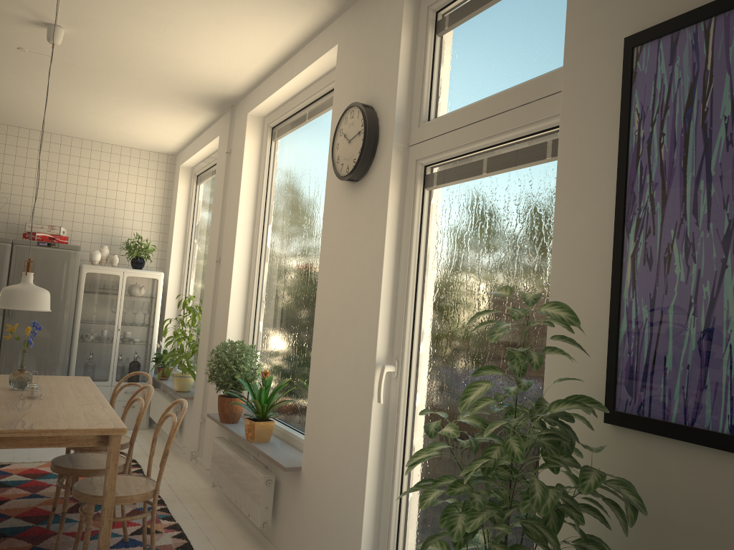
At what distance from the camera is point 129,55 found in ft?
13.7

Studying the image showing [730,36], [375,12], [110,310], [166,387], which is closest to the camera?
[730,36]

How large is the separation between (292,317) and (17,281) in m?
3.27

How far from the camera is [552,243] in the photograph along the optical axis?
2.01 m

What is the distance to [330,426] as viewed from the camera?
9.82 ft

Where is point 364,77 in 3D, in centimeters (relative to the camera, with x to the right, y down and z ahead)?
(-1, -93, 306)

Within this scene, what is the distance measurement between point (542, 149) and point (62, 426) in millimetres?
2209

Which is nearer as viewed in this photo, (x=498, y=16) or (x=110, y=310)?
(x=498, y=16)

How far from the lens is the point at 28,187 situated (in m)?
6.32

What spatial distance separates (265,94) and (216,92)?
58cm

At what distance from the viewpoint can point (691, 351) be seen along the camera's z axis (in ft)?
4.64

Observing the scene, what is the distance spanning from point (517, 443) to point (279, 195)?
11.0 feet

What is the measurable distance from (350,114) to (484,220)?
1.01 m

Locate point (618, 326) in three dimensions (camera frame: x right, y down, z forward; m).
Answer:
(0.63, 0.14, 1.59)

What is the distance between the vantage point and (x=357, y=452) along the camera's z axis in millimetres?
2737

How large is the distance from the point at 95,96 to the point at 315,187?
2399mm

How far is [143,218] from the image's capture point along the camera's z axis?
6839 mm

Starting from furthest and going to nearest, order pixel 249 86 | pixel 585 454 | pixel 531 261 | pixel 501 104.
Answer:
pixel 249 86 > pixel 501 104 > pixel 531 261 > pixel 585 454

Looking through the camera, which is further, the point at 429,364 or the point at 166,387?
the point at 166,387

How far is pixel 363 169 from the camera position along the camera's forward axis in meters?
2.90

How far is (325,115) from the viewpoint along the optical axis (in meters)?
3.89

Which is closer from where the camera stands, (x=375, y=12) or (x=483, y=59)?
(x=483, y=59)

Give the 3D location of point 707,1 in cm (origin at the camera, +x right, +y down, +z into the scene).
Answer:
(80, -63, 149)
